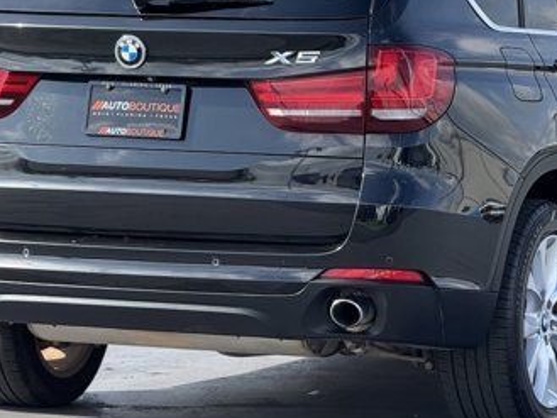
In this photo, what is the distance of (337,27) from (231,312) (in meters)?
0.86

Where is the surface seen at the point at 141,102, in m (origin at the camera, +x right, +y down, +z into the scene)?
(-0.39, -0.31, 7.36)

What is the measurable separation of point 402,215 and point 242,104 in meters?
0.55

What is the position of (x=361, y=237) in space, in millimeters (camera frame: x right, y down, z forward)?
(232, 81, 7162)

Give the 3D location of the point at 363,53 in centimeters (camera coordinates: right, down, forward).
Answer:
(24, -44, 716)

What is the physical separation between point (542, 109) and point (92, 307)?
1.48m

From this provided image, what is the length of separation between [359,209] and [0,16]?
1.31 meters

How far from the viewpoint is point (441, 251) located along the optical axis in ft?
23.8

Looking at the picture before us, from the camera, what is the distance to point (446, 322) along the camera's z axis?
727 centimetres

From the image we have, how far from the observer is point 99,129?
24.3 feet

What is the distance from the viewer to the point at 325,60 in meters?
7.19

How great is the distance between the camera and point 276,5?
7.32 meters

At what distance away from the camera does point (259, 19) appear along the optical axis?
23.9 feet

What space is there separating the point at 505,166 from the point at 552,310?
67 centimetres

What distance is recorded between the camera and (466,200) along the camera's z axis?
730 centimetres

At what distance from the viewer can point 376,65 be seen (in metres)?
7.16

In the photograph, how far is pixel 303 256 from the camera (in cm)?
721

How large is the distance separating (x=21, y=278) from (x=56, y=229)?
18cm
